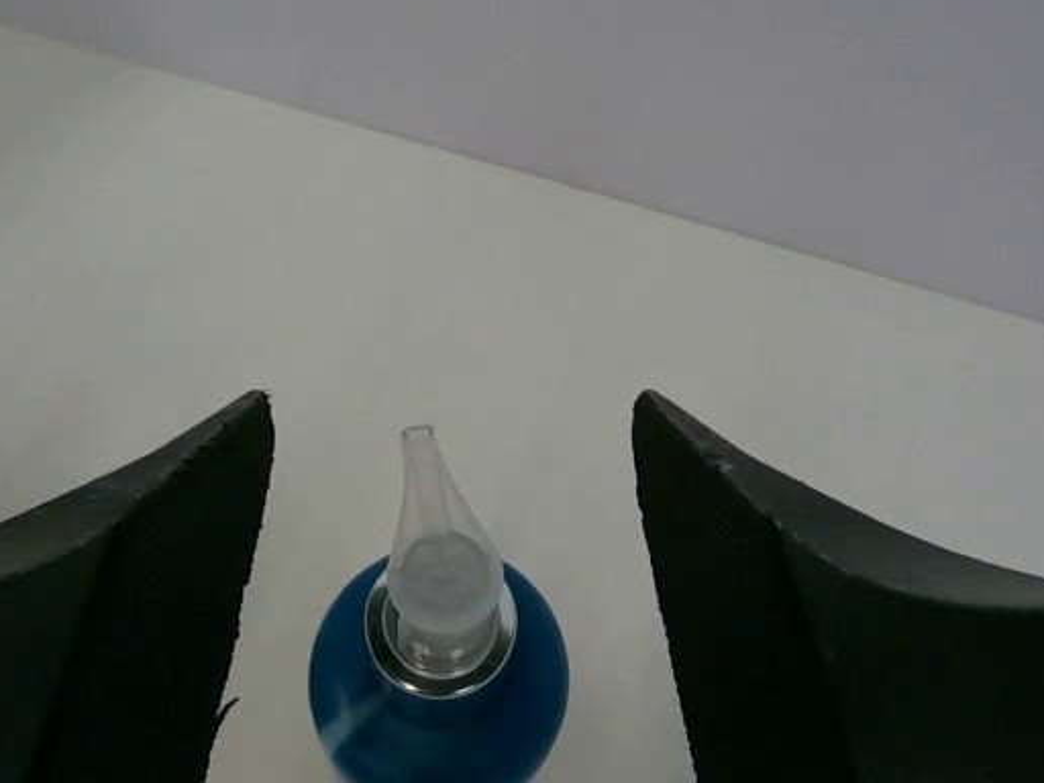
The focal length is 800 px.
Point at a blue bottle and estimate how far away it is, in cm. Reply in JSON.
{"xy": [437, 669], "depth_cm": 14.2}
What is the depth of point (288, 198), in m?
0.465
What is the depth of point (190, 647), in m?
0.104
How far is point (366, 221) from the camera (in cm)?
45.5
